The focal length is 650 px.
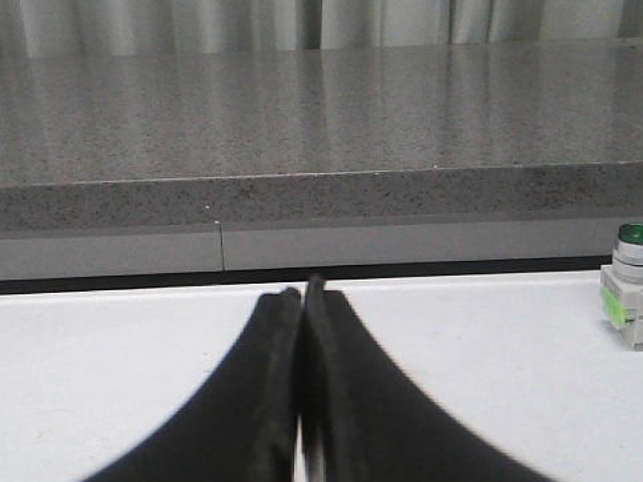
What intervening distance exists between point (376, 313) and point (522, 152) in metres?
0.180

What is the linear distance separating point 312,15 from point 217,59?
17.4 cm

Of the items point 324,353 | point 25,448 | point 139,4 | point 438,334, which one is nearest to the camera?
point 324,353

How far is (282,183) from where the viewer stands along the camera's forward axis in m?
0.512

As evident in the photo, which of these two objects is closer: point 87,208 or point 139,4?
point 87,208

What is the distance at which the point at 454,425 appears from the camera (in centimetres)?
7.7

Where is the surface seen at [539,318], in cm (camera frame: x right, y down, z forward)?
(15.9, 5.6, 49.2)

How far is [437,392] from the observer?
1.389ft

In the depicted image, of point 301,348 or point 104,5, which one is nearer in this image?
point 301,348

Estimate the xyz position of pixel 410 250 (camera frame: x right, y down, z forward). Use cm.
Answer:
(7.5, 0.8, 55.5)

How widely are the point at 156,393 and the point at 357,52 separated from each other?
28.41 inches

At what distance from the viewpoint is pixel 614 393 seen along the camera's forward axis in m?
0.417

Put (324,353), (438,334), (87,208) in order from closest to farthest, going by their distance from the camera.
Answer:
(324,353)
(438,334)
(87,208)

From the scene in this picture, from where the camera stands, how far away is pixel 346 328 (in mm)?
105

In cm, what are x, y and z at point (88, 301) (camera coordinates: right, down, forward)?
(-19.0, 4.9, 53.4)

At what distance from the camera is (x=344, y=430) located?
76mm

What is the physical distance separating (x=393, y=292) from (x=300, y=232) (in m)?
0.090

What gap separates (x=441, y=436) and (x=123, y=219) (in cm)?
48.1

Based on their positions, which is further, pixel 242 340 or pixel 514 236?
pixel 514 236

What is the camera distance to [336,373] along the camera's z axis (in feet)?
0.295

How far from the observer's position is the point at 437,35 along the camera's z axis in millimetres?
1047

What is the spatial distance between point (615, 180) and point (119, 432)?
40.1 cm

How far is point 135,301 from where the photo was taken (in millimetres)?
533
